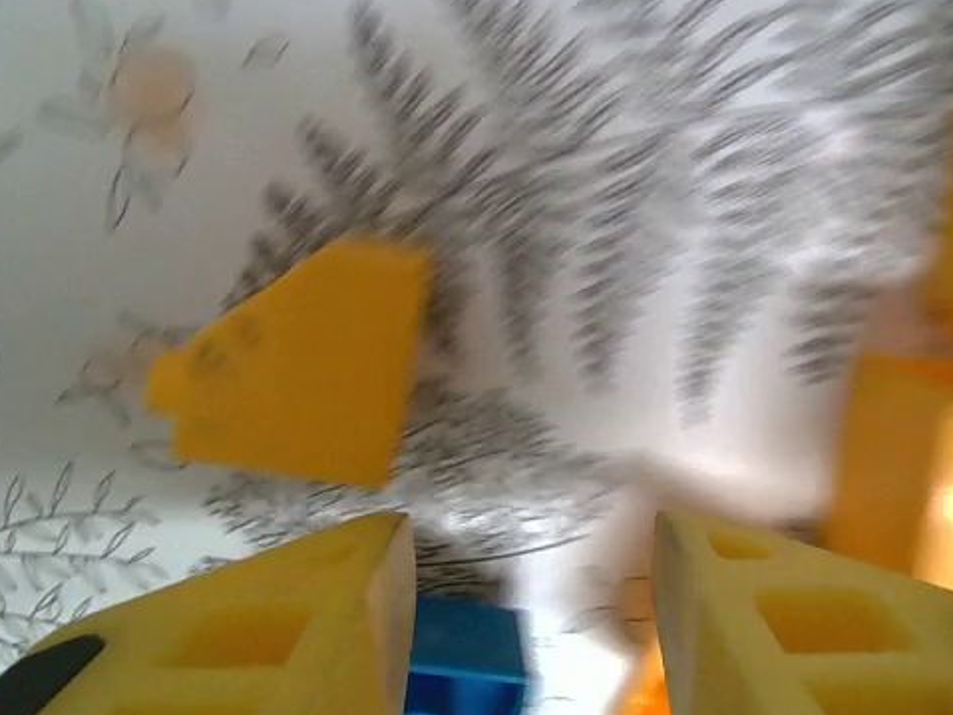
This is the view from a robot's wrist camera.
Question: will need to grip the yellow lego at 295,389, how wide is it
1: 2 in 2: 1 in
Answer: 2

